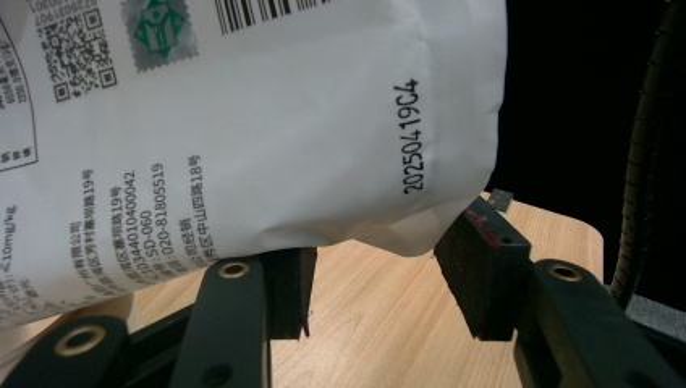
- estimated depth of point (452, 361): 19.9cm
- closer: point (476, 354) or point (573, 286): Point (573, 286)
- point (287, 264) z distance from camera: 7.4cm
